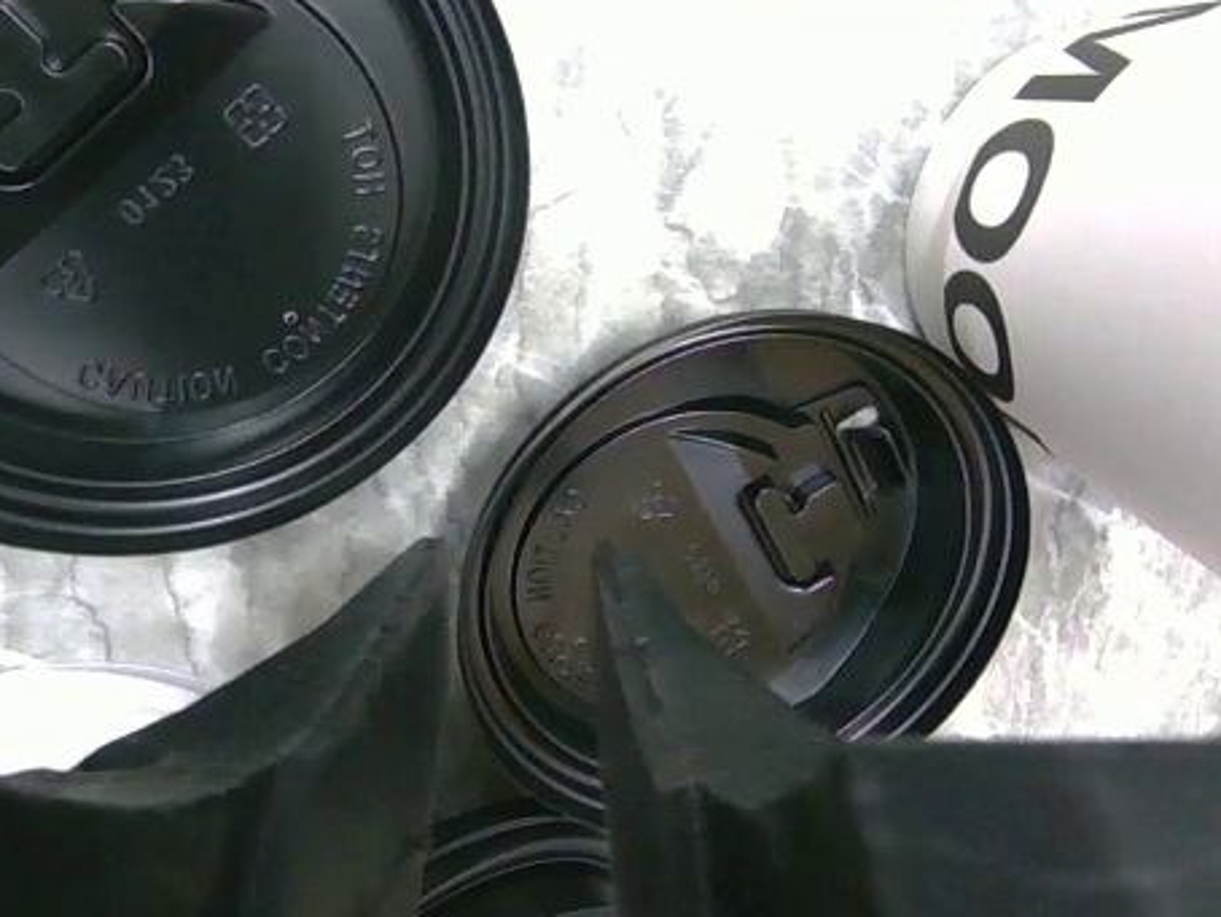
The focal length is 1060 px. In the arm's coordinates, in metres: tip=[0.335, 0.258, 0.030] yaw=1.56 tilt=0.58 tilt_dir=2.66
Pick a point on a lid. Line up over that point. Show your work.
Lid: at (100, 149)
Going straight down, the gripper lands at: (506, 547)
Offset right in the image ≈ -0.048 m
Offset up in the image ≈ 0.058 m
Image right, in the arm's axes = (cos(yaw), sin(yaw)) = (cos(1.56), sin(1.56)) = (0.011, 1.000)
Image up, in the arm's axes = (-sin(yaw), cos(yaw)) = (-1.000, 0.011)
Move = offset right × image right + offset up × image up = -0.048 × (0.011, 1.000) + 0.058 × (-1.000, 0.011) = (-0.059, -0.047) m
Goal = tip + move = (0.335, 0.258) + (-0.059, -0.047) = (0.276, 0.211) m
Length of the move = √((-0.059)² + (-0.047)²) = 0.075 m
Lined up already (within 0.02 m)? 0.075 ≥ 0.02, so no
